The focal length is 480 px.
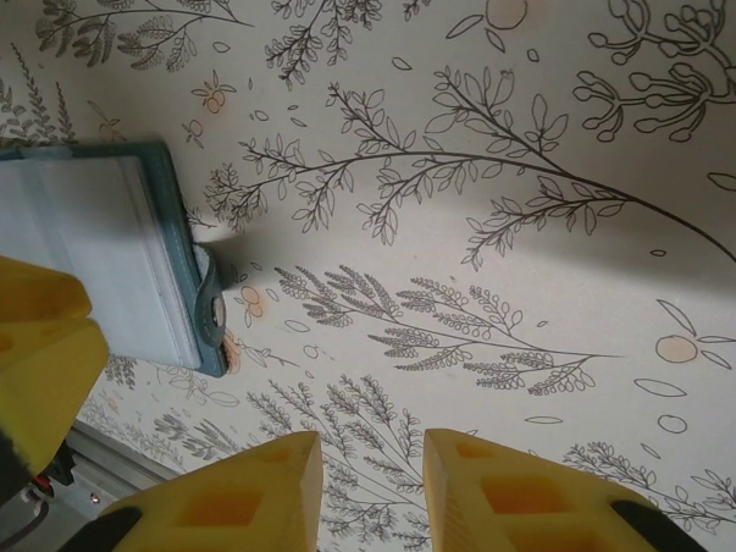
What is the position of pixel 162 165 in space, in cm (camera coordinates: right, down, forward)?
(-7.6, -4.1, 17.4)

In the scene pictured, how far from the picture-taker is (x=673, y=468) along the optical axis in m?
0.129

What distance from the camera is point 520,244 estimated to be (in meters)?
0.124

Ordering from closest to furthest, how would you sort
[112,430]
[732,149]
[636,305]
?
[732,149]
[636,305]
[112,430]

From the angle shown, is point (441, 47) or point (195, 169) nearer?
point (441, 47)

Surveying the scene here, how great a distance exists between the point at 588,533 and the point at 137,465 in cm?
33.3

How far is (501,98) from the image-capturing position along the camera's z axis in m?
0.112

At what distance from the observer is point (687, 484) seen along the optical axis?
5.08 inches

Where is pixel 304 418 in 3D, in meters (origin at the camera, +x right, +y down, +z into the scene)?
(-0.027, 0.060, 0.202)

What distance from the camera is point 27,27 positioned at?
0.610 ft

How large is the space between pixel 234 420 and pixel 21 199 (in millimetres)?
147

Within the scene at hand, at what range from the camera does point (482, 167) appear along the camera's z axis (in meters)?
0.121

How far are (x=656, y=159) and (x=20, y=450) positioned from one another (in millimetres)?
166

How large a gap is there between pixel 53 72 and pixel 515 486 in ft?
0.730

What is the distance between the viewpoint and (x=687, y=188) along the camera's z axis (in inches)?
3.96

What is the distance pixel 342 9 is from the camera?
0.121 m

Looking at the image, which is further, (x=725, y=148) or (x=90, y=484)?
(x=90, y=484)

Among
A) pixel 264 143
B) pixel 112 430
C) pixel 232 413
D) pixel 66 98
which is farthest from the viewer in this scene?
pixel 112 430

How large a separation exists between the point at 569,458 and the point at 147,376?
0.213 metres

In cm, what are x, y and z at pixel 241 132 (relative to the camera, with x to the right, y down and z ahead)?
(-4.1, -4.7, 15.4)

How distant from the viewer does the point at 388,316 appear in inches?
6.16

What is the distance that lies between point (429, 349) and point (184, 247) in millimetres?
103
